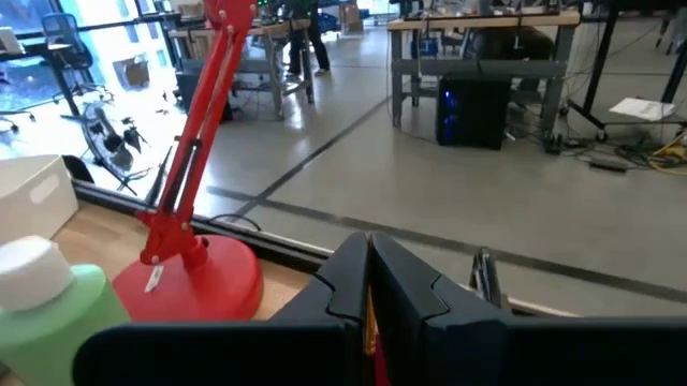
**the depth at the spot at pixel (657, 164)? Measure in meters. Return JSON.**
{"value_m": 2.084}

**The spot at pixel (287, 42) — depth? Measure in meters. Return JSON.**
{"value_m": 3.552}

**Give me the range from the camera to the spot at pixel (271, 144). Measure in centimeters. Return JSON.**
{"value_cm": 287.0}

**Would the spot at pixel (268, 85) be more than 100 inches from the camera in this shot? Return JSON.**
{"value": true}

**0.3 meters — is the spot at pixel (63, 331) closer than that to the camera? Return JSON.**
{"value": true}

